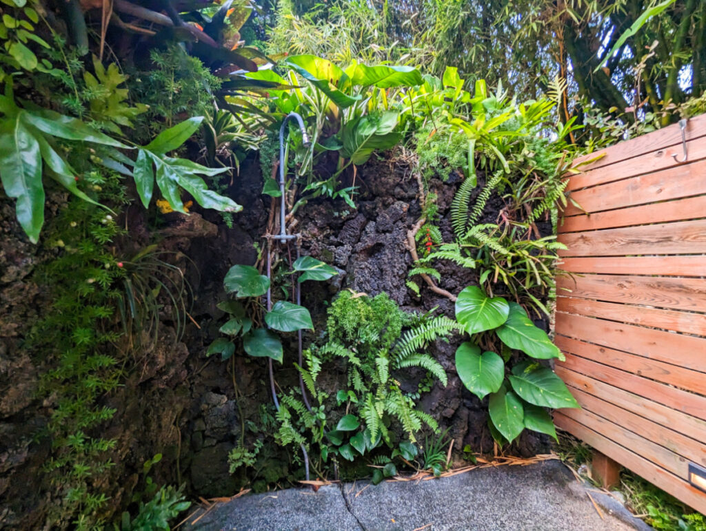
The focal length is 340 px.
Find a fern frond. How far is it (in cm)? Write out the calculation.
Pixel: (422, 336)
Edges: (392, 355), (451, 319)
Span in pixels = √((451 - 392)² + (355 - 319)²) = 69 px
Physical span ≈ 34.8 cm
Distance = focal length × physical span / span in pixels = 340 × 34.8 / 69 = 171.5 cm
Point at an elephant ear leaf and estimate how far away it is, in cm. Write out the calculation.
Pixel: (369, 136)
Edges: (341, 153), (398, 117)
Span in pixels = √((398 - 341)² + (153 - 117)²) = 67 px
Physical span ≈ 34.0 cm
Distance = focal length × physical span / span in pixels = 340 × 34.0 / 67 = 172.5 cm
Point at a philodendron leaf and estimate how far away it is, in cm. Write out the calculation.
Pixel: (540, 386)
Edges: (512, 372), (580, 406)
Span in pixels = √((580 - 512)² + (406 - 372)²) = 76 px
Physical span ≈ 37.9 cm
Distance = focal length × physical span / span in pixels = 340 × 37.9 / 76 = 169.6 cm
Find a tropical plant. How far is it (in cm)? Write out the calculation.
Pixel: (490, 366)
Edges: (469, 286), (555, 437)
Span in pixels = √((555 - 469)² + (437 - 286)²) = 174 px
Physical span ≈ 86.1 cm
Distance = focal length × physical span / span in pixels = 340 × 86.1 / 174 = 168.2 cm
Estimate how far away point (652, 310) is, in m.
1.504
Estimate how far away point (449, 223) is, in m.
1.858
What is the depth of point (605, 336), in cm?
167.9
